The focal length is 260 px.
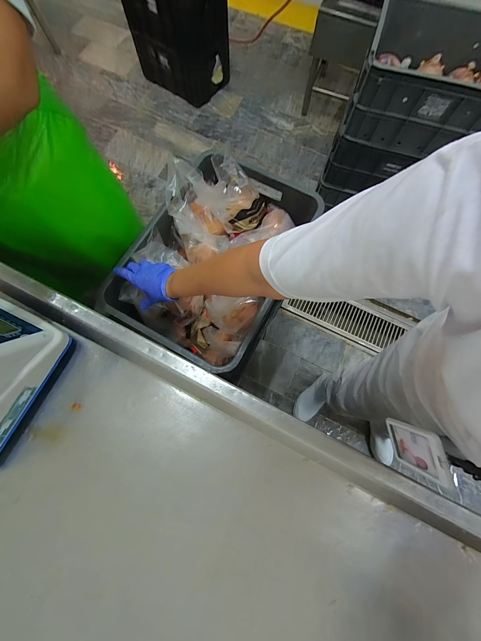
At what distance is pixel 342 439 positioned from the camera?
1161 mm

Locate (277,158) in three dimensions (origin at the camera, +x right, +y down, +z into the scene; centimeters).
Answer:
(22.6, -97.7, 156.9)

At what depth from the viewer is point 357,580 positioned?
1.303ft

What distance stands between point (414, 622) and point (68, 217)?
935 millimetres

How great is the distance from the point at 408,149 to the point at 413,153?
0.030 metres

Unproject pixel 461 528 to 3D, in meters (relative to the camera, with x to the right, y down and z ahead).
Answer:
(0.335, 0.315, 0.394)

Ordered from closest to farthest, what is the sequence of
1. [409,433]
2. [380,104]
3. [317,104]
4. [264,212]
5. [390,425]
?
1. [409,433]
2. [390,425]
3. [264,212]
4. [380,104]
5. [317,104]

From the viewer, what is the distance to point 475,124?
0.845 meters

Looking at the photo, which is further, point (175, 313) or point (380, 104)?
point (380, 104)

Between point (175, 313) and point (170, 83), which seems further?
point (170, 83)

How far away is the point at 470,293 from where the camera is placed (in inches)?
6.40

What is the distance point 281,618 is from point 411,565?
216 mm

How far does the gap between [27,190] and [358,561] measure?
84.3 cm

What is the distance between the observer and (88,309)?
1.574 feet

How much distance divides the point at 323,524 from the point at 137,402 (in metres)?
0.361

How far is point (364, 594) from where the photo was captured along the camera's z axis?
393mm

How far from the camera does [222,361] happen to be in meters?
0.662

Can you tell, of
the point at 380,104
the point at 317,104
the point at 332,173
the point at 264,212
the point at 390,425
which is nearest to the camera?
the point at 390,425

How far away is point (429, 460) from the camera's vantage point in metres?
0.339

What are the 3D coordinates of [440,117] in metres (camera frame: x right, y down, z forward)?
(0.639, -0.650, 0.830)

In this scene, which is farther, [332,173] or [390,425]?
[332,173]

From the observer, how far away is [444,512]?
39.6cm

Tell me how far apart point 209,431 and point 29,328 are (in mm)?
343
